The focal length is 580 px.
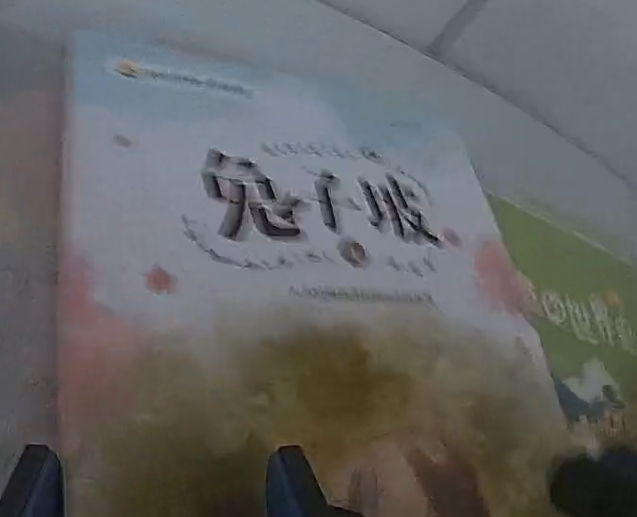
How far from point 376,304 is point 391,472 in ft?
0.173

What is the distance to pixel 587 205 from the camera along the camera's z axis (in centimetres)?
33.7

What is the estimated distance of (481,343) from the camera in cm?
19.7

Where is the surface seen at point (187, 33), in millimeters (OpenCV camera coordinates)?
(-48, -90, 214)

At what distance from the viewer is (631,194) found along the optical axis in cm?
41.4

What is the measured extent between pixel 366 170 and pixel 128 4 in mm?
114

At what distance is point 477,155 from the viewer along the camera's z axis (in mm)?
279

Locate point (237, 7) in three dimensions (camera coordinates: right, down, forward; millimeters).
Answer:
(-30, -113, 241)

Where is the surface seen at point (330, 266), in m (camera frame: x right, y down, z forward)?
(0.004, 0.002, 0.179)

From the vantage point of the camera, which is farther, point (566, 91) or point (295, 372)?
point (566, 91)

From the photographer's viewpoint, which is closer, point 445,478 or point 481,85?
point 445,478

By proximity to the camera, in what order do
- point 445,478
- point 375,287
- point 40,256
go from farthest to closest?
point 375,287
point 445,478
point 40,256

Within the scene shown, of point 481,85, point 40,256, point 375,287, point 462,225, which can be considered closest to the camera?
point 40,256

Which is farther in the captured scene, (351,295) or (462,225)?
(462,225)

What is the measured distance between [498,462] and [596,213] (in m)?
0.225

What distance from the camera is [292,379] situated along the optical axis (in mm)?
150

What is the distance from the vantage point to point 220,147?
18.5cm

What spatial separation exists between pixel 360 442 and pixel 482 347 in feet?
0.223

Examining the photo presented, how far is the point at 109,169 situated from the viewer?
0.159 m

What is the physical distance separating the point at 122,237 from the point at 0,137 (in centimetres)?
4.8

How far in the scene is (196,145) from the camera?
0.591 feet

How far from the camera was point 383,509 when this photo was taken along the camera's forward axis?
0.142 metres

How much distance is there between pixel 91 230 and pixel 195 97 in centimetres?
7.1
